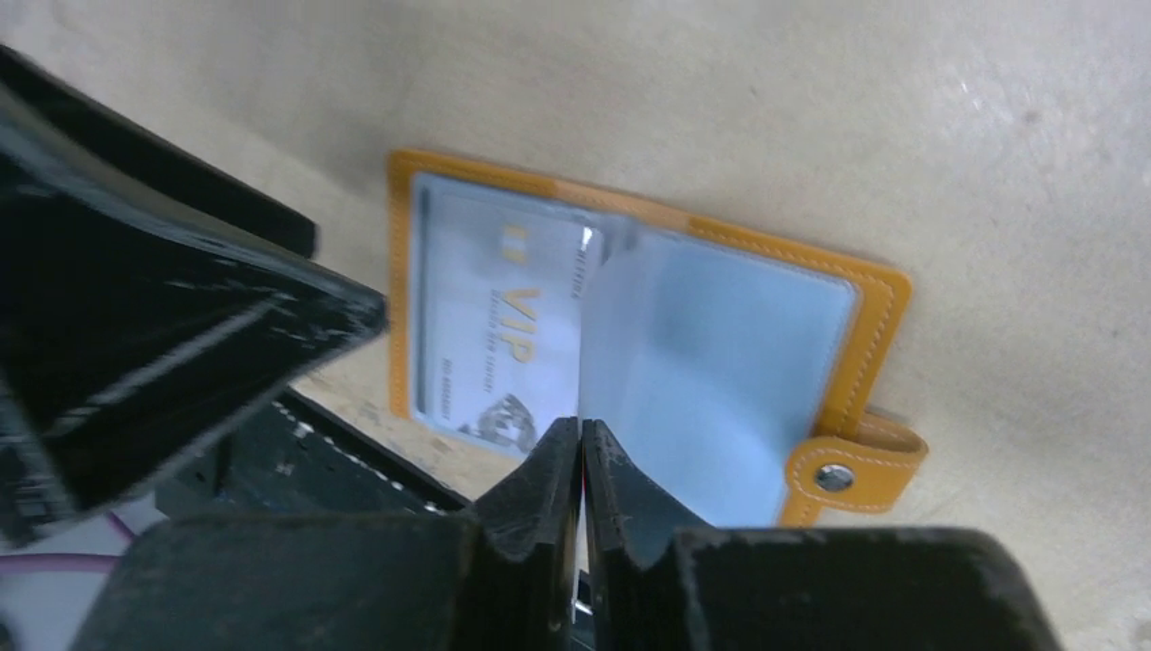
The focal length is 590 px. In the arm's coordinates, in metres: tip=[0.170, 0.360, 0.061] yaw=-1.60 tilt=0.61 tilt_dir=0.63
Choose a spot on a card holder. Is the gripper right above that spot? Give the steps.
Card holder: at (593, 304)
Spot straight below the gripper: (633, 375)
Error right in the image ≈ -0.013 m
Error up in the image ≈ 0.022 m
Image right, in the arm's axes = (cos(yaw), sin(yaw)) = (cos(-1.60), sin(-1.60)) = (-0.029, -1.000)
Image up, in the arm's axes = (-sin(yaw), cos(yaw)) = (1.000, -0.029)
Move = error right * image right + error up * image up = -0.013 * (-0.029, -1.000) + 0.022 * (1.000, -0.029) = (0.022, 0.012) m
Target = tip + move = (0.170, 0.360) + (0.022, 0.012) = (0.192, 0.372) m
Length of the move = sqrt(0.022^2 + 0.012^2) = 0.025 m
Lined up (within 0.02 m)? 0.025 >= 0.02, so no
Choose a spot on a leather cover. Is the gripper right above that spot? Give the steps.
Leather cover: at (861, 441)
Spot straight below the gripper: (633, 375)
Error right in the image ≈ 0.067 m
Error up in the image ≈ -0.009 m
Image right, in the arm's axes = (cos(yaw), sin(yaw)) = (cos(-1.60), sin(-1.60)) = (-0.029, -1.000)
Image up, in the arm's axes = (-sin(yaw), cos(yaw)) = (1.000, -0.029)
Move = error right * image right + error up * image up = 0.067 * (-0.029, -1.000) + (-0.009) * (1.000, -0.029) = (-0.011, -0.067) m
Target = tip + move = (0.170, 0.360) + (-0.011, -0.067) = (0.159, 0.293) m
Length of the move = sqrt((-0.011)^2 + (-0.067)^2) = 0.068 m
Lined up (within 0.02 m)? 0.068 >= 0.02, so no
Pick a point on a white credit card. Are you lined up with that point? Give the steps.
White credit card: at (513, 244)
Spot straight below the gripper: (633, 375)
Error right in the image ≈ -0.037 m
Error up in the image ≈ 0.039 m
Image right, in the arm's axes = (cos(yaw), sin(yaw)) = (cos(-1.60), sin(-1.60)) = (-0.029, -1.000)
Image up, in the arm's axes = (-sin(yaw), cos(yaw)) = (1.000, -0.029)
Move = error right * image right + error up * image up = -0.037 * (-0.029, -1.000) + 0.039 * (1.000, -0.029) = (0.040, 0.036) m
Target = tip + move = (0.170, 0.360) + (0.040, 0.036) = (0.210, 0.396) m
Length of the move = sqrt(0.040^2 + 0.036^2) = 0.054 m
Lined up (within 0.02 m)? 0.054 >= 0.02, so no
